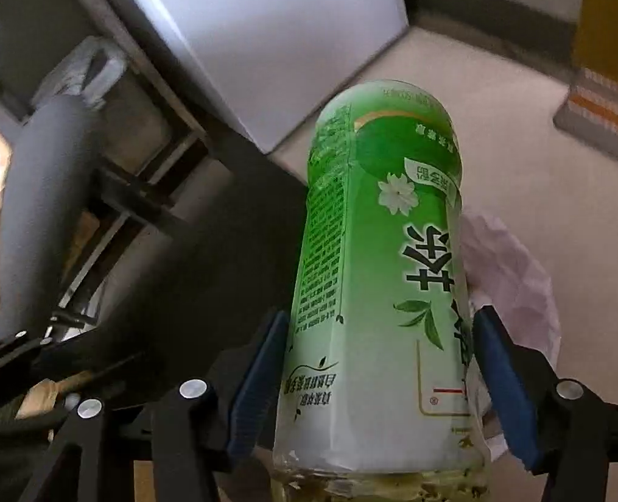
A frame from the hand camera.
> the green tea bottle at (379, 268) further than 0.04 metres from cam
Yes.
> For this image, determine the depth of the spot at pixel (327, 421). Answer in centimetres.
9 centimetres, roughly.
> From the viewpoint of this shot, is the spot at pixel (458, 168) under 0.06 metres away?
No.
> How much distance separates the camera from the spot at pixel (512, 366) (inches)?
Around 3 inches.
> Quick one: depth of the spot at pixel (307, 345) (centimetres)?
Maybe 10 centimetres.
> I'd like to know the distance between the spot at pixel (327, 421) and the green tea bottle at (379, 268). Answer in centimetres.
Roughly 4 centimetres.
